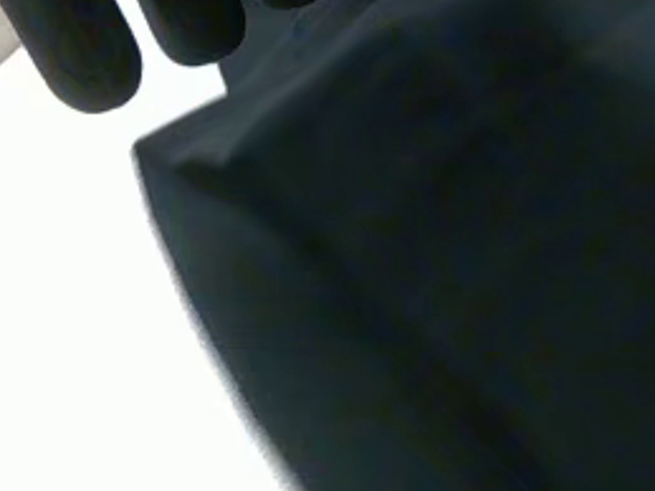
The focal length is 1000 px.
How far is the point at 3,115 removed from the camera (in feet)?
1.878

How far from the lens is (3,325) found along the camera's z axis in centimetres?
35.8

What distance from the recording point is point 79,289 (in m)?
0.339

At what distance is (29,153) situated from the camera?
19.14 inches
